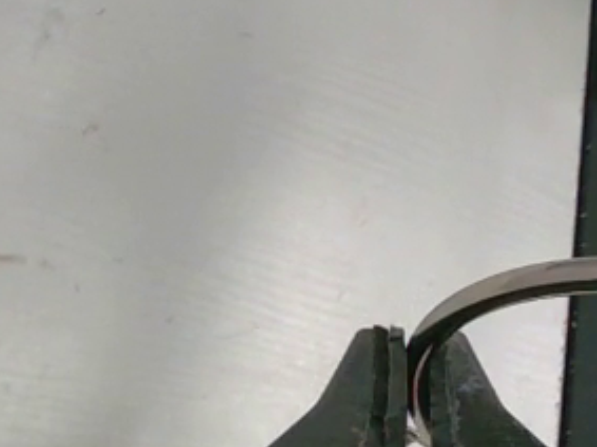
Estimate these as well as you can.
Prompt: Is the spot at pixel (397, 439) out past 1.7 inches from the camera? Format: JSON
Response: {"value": true}

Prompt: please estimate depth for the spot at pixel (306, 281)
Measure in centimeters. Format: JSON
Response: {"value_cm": 34.7}

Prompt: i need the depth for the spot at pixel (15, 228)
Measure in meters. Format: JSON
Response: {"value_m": 0.312}

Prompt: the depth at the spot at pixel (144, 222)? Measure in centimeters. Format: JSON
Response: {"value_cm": 32.8}

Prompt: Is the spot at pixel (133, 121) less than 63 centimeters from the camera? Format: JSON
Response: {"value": true}

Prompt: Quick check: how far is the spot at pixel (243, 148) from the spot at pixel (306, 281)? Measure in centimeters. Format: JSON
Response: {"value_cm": 5.5}

